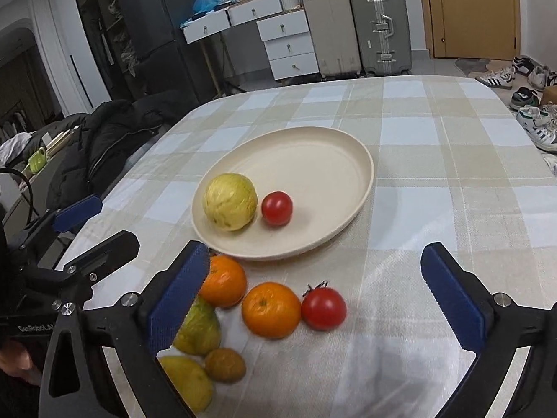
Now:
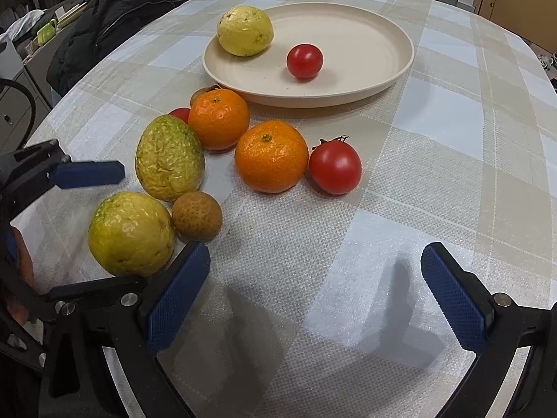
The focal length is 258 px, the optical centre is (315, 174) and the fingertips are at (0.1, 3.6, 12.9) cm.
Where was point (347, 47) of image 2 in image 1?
[313, 175]
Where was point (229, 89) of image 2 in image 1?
[222, 256]
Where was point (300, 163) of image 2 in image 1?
[294, 314]
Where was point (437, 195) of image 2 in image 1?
[418, 301]
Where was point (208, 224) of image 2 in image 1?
[235, 372]
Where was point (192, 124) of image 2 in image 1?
[201, 294]
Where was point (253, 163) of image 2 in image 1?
[257, 323]
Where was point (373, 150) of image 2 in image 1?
[355, 279]
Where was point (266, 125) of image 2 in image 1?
[259, 290]
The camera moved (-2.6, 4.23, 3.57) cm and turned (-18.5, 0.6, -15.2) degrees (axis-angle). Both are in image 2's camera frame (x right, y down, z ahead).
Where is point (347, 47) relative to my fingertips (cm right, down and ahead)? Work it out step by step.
In image 1: (313, 175)
Lens distortion: too large to triangulate
Depth by eye ≈ 25.6 cm
Right of the camera ≈ 3.5 cm
Down from the camera ≈ -13.9 cm
Offset = (right, down, depth) − fingertips = (3.5, -13.9, 25.6) − (0.1, 3.6, 12.9) = (3.4, -17.5, 12.7) cm
Between the fingers? no
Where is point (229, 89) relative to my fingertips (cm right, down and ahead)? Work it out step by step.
In image 1: (222, 256)
Lens distortion: too large to triangulate
Depth by eye ≈ 18.3 cm
Right of the camera ≈ -6.6 cm
Down from the camera ≈ -6.5 cm
Offset = (right, down, depth) − fingertips = (-6.6, -6.5, 18.3) − (0.1, 3.6, 12.9) = (-6.7, -10.1, 5.4) cm
Between the fingers? no
